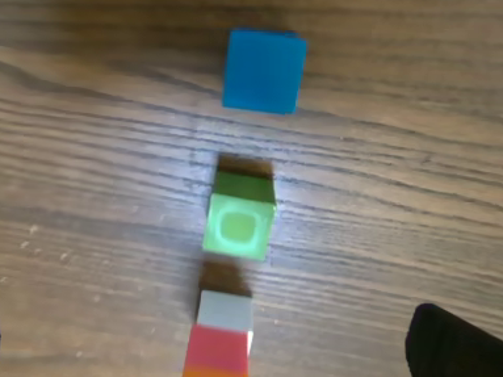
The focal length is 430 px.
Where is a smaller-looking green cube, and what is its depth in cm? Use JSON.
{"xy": [243, 202], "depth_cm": 16.6}
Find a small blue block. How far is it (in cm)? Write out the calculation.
Pixel: (267, 54)
Edge pixels: (259, 111), (270, 32)
Apparent size = sqrt((270 - 259)**2 + (111 - 32)**2) = 80 px
True size ~ 2.6 cm
Distance = focal length * true size / apparent size = 430 * 2.6 / 80 = 14.0 cm
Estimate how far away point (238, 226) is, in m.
0.170
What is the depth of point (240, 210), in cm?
16.7
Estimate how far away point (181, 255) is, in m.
0.210
